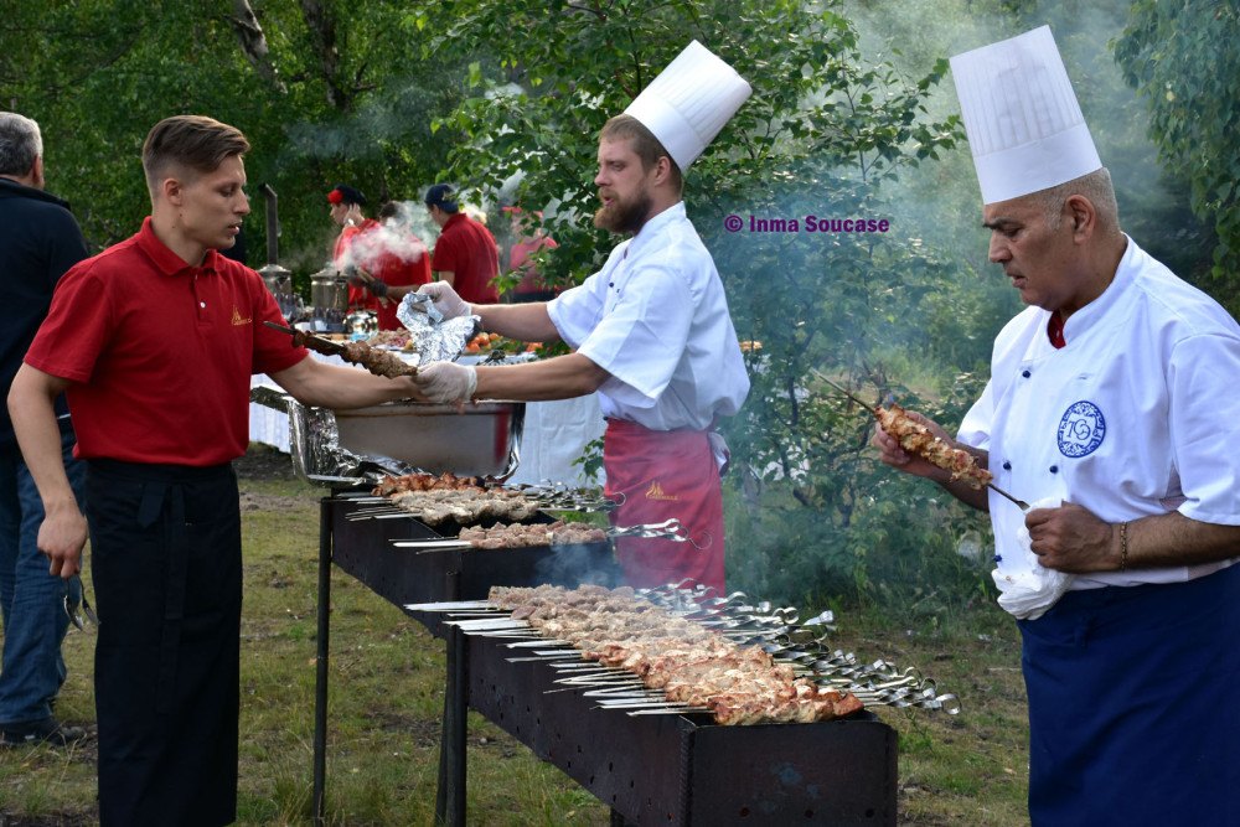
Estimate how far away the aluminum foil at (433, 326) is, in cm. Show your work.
Edges: (398, 306), (472, 337)
Actual size ≈ 28.9 cm
Apparent size = √((472 - 398)² + (337 - 306)²) = 80 px
Focal length ≈ 1170 px
Distance from the camera = focal length × actual size / apparent size = 1170 × 28.9 / 80 = 422.7 cm
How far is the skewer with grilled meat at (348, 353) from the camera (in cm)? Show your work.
Edges: (296, 331), (415, 374)
Actual size ≈ 39.2 cm
Apparent size = √((415 - 296)² + (374 - 331)²) = 127 px
Distance from the camera = focal length × actual size / apparent size = 1170 × 39.2 / 127 = 361.1 cm
